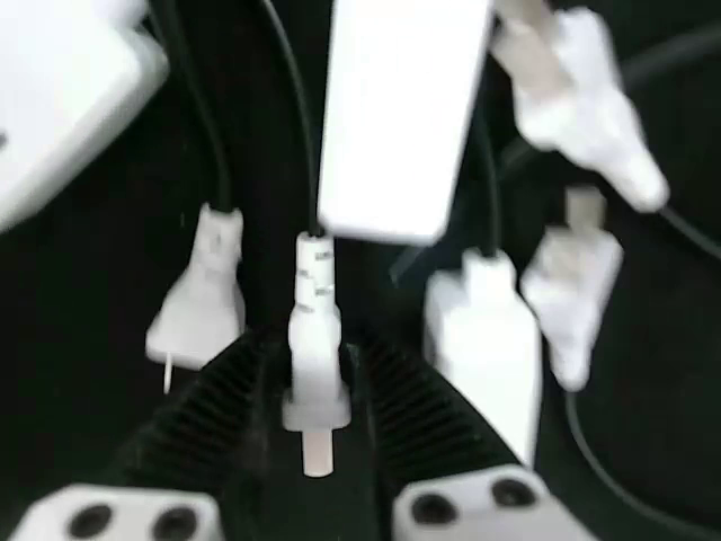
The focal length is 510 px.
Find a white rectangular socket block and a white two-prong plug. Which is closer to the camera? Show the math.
White rectangular socket block: at (407, 56), depth: about 7.9 cm
White two-prong plug: at (198, 321), depth: about 12.5 cm
Comparison: 7.9 < 12.5
Answer: white rectangular socket block
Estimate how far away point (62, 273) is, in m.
0.128
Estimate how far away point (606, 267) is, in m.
0.113
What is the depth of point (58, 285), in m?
0.130
